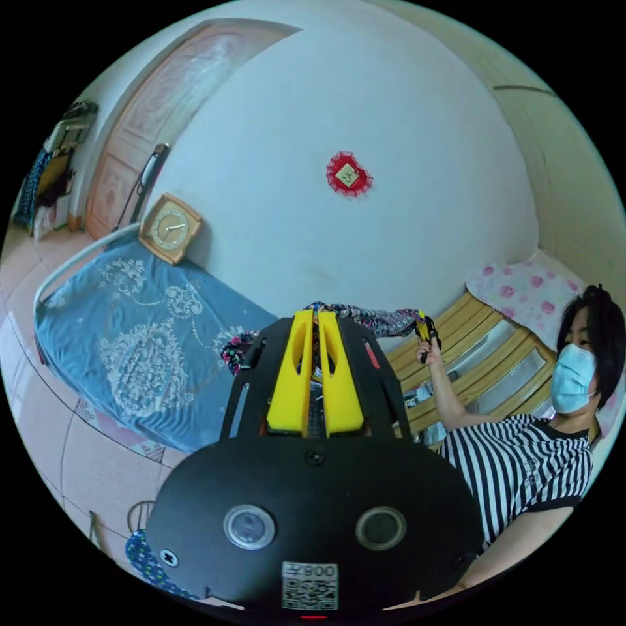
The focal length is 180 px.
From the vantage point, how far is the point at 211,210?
1.130 metres

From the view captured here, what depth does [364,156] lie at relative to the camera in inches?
39.21

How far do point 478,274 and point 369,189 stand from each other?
66.67 inches

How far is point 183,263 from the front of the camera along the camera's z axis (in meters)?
1.280

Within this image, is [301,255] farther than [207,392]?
Yes

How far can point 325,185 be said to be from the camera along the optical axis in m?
1.129

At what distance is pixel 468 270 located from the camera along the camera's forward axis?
5.376ft

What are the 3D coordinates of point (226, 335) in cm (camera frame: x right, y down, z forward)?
(-66.7, 12.4, 123.9)

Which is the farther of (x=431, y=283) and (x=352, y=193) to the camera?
(x=431, y=283)

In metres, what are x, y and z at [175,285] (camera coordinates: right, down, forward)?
(-1.075, -0.251, 1.116)

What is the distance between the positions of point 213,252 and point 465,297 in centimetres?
274.0

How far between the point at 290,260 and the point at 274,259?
13.1 cm

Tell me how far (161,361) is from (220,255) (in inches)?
38.47

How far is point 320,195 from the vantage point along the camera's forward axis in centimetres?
117.3

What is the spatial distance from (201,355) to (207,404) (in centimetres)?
31.9

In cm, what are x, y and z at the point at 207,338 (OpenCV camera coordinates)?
(-74.7, 13.8, 110.7)

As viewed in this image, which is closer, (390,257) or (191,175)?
(191,175)

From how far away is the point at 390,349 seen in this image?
7.727 ft

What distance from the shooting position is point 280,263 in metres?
1.474

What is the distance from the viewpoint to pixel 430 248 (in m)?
1.474

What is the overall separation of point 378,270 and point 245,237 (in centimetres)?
119.1
